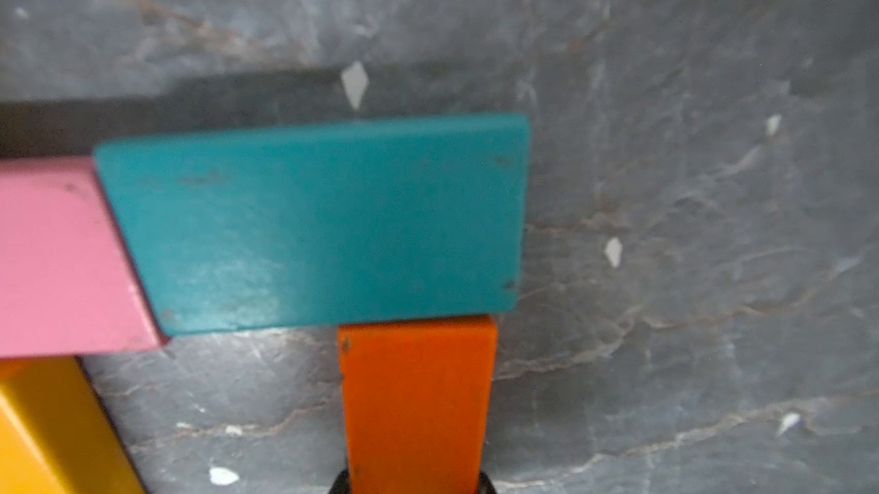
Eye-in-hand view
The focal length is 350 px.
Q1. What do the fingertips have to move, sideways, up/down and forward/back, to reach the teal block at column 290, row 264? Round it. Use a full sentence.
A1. The three-part move needed to put the fingertips on the teal block at column 290, row 264 is 1 inch to the left, 3 inches up and 0 inches back.

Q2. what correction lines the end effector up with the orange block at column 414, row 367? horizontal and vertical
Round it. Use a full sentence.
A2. The sideways and vertical offset from the gripper's axis to the orange block at column 414, row 367 is 0 inches to the left and 2 inches up.

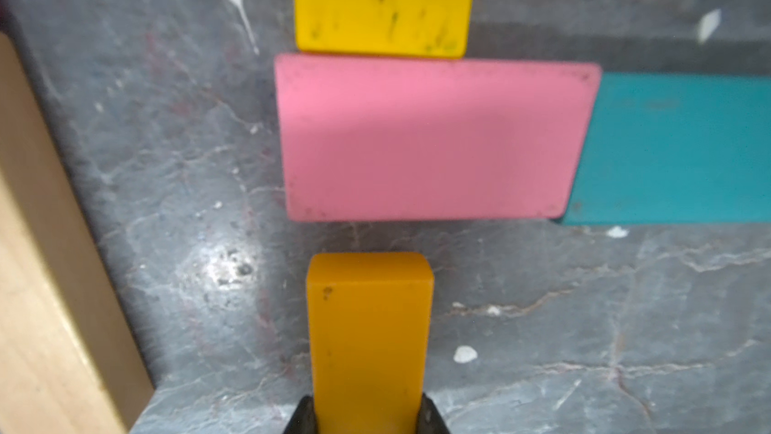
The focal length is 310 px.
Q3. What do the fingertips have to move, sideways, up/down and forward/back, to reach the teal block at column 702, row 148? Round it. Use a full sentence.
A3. The three-part move needed to put the fingertips on the teal block at column 702, row 148 is 3 inches to the right, 3 inches up and 0 inches forward.

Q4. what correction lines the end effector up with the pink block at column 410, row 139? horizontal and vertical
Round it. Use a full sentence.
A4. The sideways and vertical offset from the gripper's axis to the pink block at column 410, row 139 is 0 inches to the right and 3 inches up.

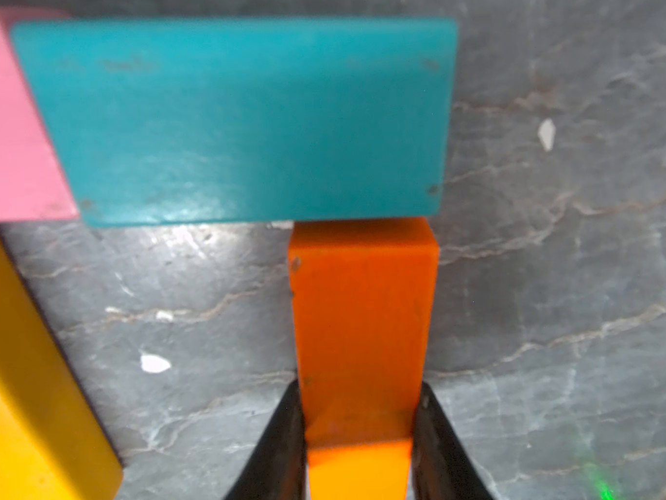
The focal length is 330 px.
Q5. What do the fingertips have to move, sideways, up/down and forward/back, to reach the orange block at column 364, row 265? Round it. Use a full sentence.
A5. The three-part move needed to put the fingertips on the orange block at column 364, row 265 is 0 inches to the left, 2 inches up and 0 inches back.

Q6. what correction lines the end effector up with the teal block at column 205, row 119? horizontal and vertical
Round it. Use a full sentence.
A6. The sideways and vertical offset from the gripper's axis to the teal block at column 205, row 119 is 1 inch to the left and 3 inches up.

